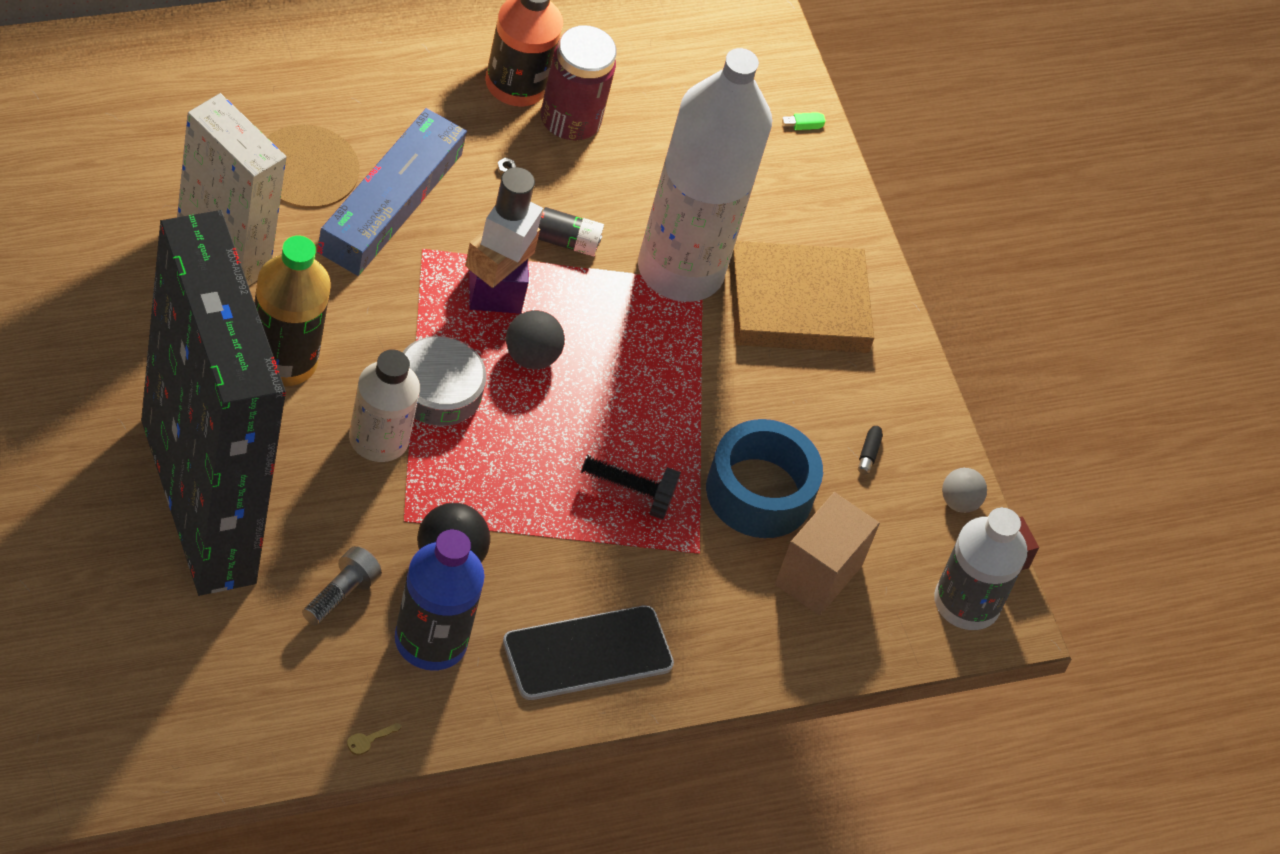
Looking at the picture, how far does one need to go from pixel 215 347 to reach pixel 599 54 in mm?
674

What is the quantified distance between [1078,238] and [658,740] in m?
1.75

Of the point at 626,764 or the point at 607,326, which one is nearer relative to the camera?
the point at 607,326

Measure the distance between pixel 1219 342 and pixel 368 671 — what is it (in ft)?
6.10

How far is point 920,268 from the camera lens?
4658mm

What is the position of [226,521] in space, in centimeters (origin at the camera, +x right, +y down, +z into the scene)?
(-36.1, 8.3, 307.5)

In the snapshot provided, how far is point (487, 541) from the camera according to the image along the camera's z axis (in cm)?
319.4

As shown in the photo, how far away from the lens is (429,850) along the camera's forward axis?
404.1 centimetres

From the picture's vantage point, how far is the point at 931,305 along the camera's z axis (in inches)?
182.11

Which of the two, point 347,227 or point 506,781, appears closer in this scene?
point 347,227

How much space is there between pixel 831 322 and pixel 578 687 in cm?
49.1

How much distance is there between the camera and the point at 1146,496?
177.42 inches

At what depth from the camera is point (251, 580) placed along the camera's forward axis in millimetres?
3173

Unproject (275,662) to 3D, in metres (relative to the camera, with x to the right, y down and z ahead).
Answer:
(-0.325, 0.210, 3.139)

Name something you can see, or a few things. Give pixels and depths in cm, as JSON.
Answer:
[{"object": "key", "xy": [366, 741], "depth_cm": 310.5}, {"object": "box", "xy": [233, 179], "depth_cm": 325.3}]

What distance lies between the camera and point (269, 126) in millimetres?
3487

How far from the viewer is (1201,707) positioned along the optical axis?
14.223 feet

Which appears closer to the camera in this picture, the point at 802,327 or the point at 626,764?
the point at 802,327
